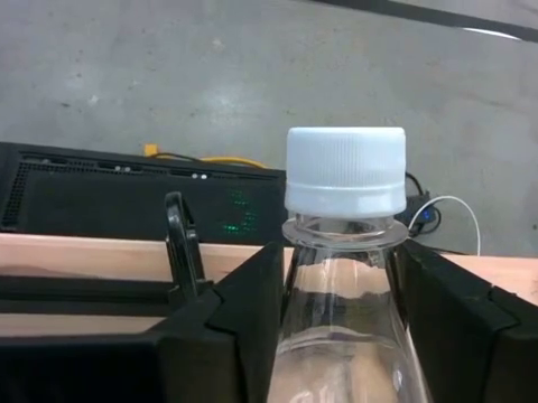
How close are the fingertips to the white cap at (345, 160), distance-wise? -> Approx. 0.031 m.
